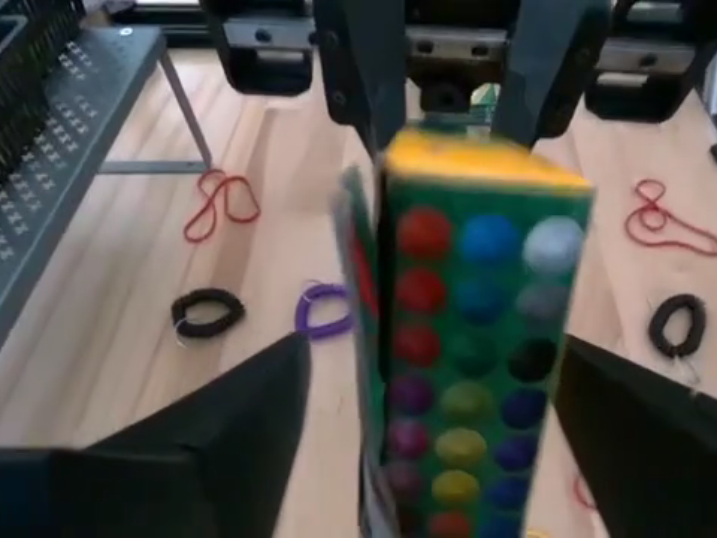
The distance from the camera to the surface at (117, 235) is 43.9 centimetres.
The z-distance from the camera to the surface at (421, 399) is 7.9 centimetres.
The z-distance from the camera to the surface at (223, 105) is 54.3 centimetres.
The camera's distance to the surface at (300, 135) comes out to 50.4 centimetres.
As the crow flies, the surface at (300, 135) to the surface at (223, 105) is 10.7 centimetres.
